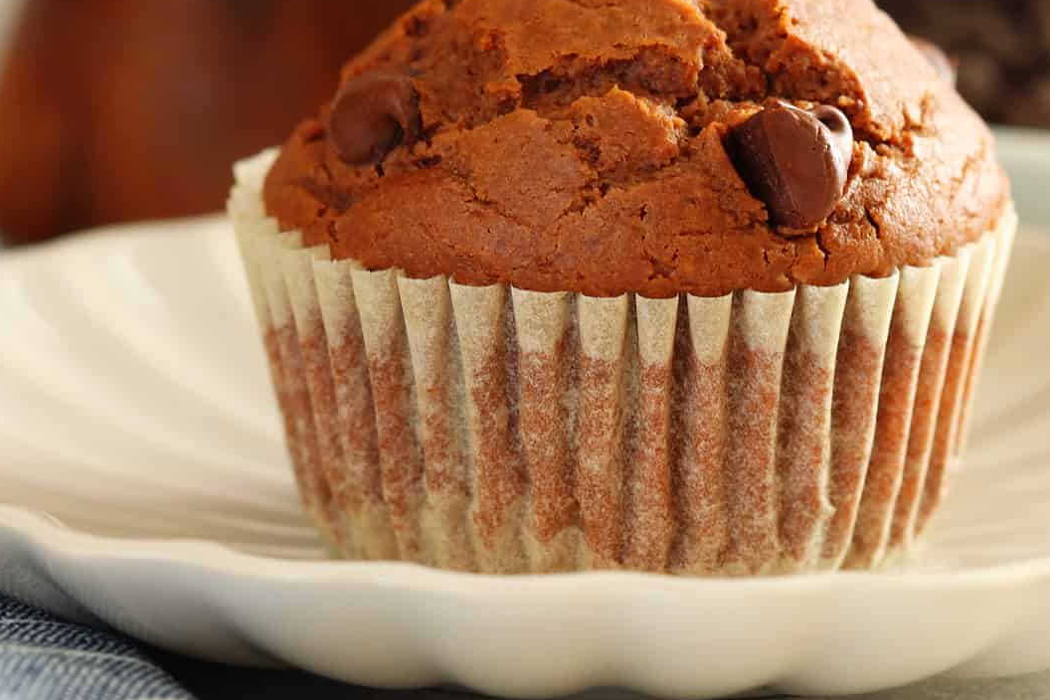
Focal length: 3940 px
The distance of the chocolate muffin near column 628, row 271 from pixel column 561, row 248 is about 0.006 m.
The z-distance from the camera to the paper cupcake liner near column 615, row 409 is 0.356 m.
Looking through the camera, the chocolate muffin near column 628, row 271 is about 0.350 m away.
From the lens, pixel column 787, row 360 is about 0.359 m away.
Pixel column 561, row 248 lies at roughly 0.350 m from the camera.
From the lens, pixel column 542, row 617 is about 0.330 m away.
